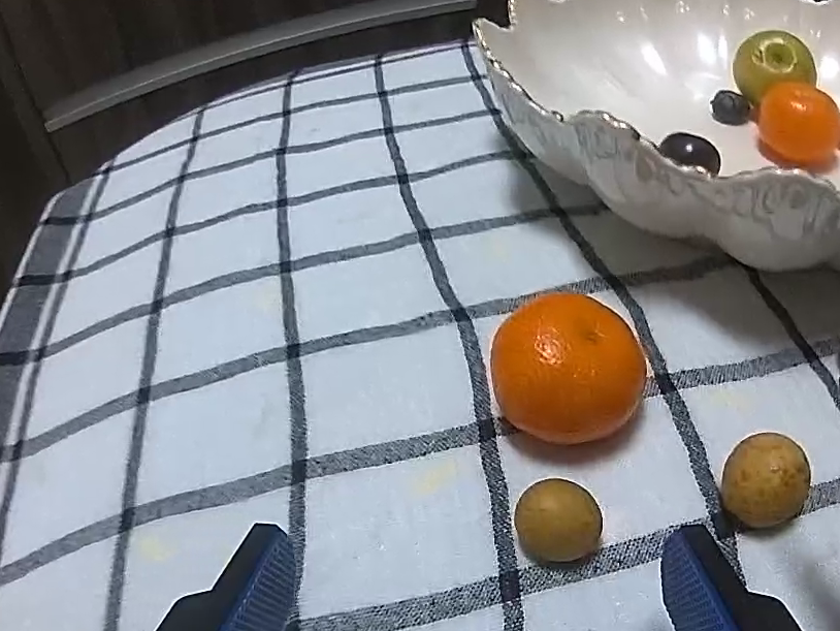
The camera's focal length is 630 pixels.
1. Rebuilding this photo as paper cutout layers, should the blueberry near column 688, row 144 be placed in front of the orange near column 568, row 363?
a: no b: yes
a
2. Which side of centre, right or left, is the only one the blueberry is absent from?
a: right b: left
b
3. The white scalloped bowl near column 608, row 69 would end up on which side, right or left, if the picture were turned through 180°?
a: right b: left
b
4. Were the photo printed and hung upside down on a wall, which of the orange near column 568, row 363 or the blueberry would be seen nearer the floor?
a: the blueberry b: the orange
a
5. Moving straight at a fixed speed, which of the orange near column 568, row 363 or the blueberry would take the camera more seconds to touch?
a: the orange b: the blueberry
b
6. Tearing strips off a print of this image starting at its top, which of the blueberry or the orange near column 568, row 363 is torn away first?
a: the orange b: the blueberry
b
